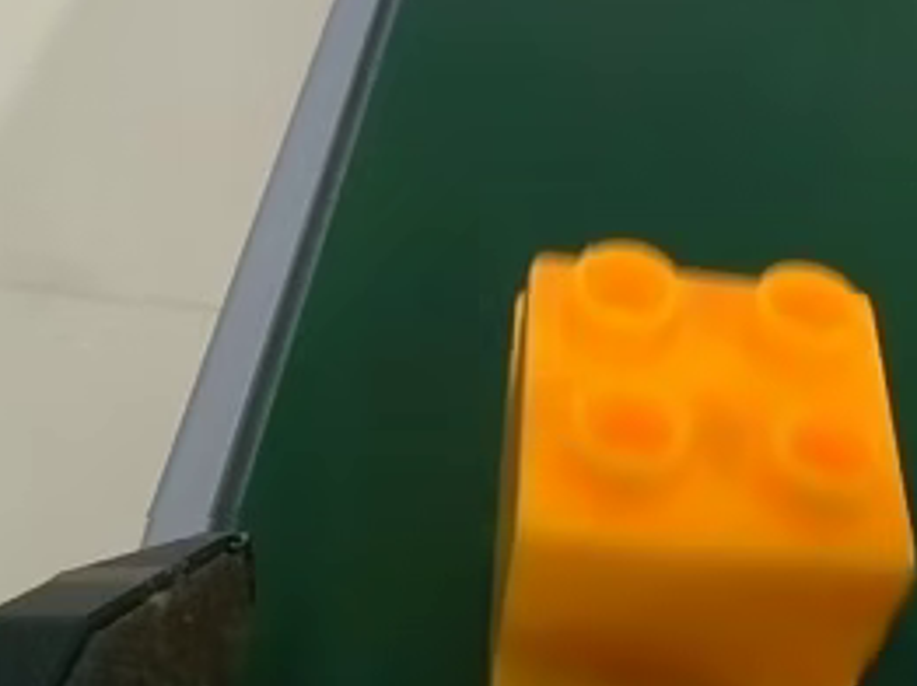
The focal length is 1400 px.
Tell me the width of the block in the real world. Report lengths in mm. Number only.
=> 28
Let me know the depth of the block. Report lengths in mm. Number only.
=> 98
